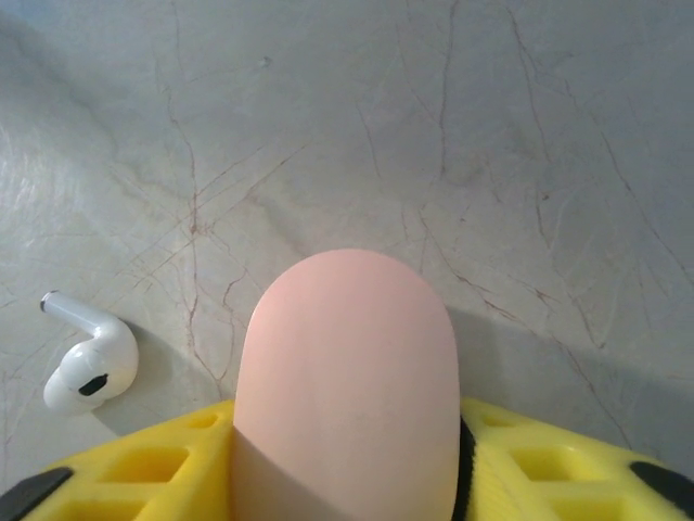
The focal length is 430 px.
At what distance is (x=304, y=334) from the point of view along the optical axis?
0.253 feet

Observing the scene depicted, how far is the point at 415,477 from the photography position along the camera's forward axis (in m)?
0.070

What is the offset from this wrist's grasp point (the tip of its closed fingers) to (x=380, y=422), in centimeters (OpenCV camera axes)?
(0.5, -0.8, -2.1)

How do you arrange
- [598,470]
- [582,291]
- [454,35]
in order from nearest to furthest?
[598,470] → [582,291] → [454,35]

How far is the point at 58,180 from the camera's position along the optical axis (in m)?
0.123

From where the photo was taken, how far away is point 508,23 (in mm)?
120

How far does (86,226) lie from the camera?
0.118m

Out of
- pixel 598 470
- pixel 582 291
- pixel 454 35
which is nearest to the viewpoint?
pixel 598 470

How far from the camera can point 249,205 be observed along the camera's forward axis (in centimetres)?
11.4

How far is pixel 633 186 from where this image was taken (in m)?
0.104

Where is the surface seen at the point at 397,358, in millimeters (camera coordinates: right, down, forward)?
(10, 17, 75)

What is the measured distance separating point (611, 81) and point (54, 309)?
0.509ft

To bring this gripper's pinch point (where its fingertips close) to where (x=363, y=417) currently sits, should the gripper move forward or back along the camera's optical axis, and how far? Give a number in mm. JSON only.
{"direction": "back", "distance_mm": 21}

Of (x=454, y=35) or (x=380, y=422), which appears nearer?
(x=380, y=422)

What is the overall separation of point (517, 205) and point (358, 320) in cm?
5.6

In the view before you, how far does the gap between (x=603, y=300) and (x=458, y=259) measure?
0.034 meters

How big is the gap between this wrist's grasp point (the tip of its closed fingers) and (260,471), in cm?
2.6

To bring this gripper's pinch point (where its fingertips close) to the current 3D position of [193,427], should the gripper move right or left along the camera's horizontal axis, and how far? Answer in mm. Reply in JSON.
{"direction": "left", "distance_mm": 29}

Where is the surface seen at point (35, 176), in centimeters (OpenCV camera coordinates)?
(-9.0, -2.5, 12.4)

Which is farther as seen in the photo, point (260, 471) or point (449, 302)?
point (449, 302)

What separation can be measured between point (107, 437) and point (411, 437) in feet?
0.251

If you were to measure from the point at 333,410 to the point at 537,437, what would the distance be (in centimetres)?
3.5

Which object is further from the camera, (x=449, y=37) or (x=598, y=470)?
(x=449, y=37)

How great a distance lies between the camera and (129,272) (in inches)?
4.45

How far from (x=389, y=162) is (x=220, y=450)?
7.9 cm

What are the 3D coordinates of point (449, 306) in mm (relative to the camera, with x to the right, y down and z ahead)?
(26, 11, 102)

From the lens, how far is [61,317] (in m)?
0.105
